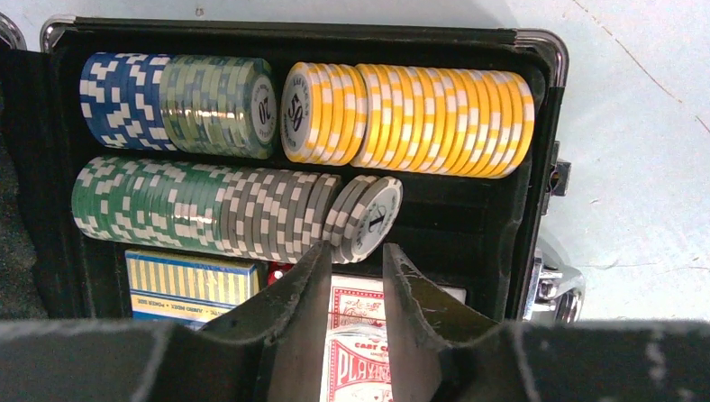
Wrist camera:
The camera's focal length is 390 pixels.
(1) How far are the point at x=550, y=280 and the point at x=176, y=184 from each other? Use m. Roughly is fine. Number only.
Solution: 0.16
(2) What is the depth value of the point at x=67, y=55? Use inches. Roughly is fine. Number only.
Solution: 6
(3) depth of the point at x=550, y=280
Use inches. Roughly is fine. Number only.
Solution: 6
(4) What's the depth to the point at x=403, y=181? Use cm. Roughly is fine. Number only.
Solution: 17
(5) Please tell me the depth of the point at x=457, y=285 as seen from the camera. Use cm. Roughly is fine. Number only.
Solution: 17
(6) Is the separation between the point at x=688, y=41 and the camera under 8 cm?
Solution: No.
